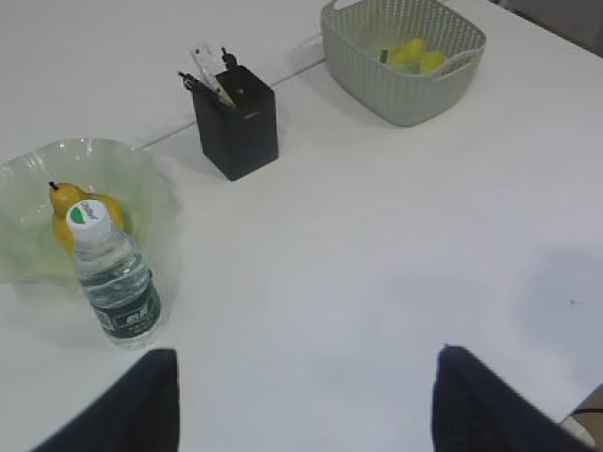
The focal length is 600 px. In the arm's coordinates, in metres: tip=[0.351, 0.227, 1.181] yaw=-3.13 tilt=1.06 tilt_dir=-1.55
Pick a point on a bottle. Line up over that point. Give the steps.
Bottle: at (114, 275)
Where the gripper would land: below the image
Error right in the image ≈ -0.160 m
Error up in the image ≈ 0.245 m
Image right, in the arm's axes = (cos(yaw), sin(yaw)) = (cos(-3.13), sin(-3.13)) = (-1.000, -0.012)
Image up, in the arm's axes = (-sin(yaw), cos(yaw)) = (0.012, -1.000)
Move = error right * image right + error up * image up = -0.160 * (-1.000, -0.012) + 0.245 * (0.012, -1.000) = (0.163, -0.243) m
Target = tip + move = (0.351, 0.227) + (0.163, -0.243) = (0.514, -0.016) m
Distance to move = sqrt(0.163^2 + (-0.243)^2) = 0.293 m
Lined up to begin with (within 0.02 m)? 0.293 >= 0.02, so no
